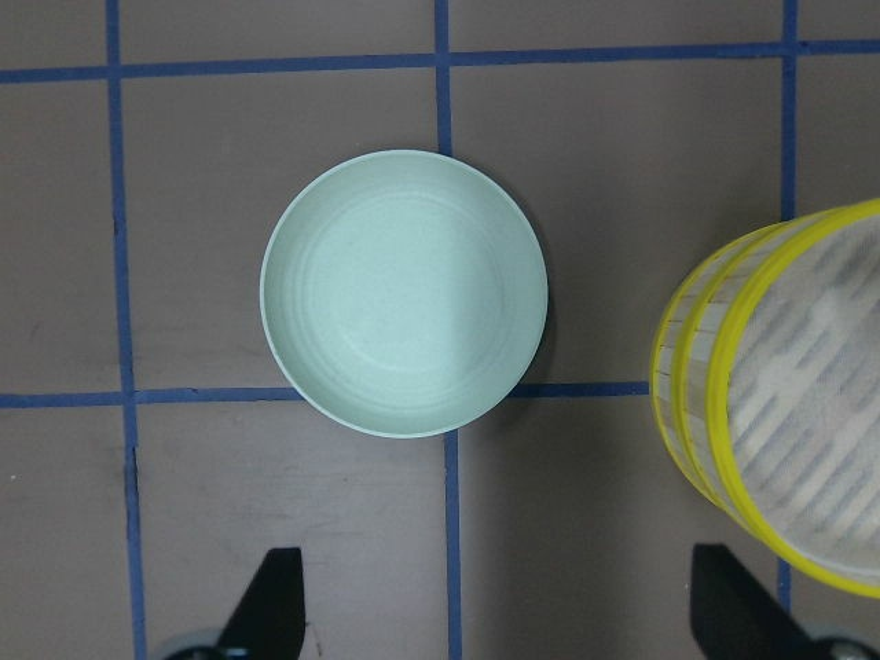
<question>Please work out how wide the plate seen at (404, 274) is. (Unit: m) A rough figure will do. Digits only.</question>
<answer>0.20</answer>
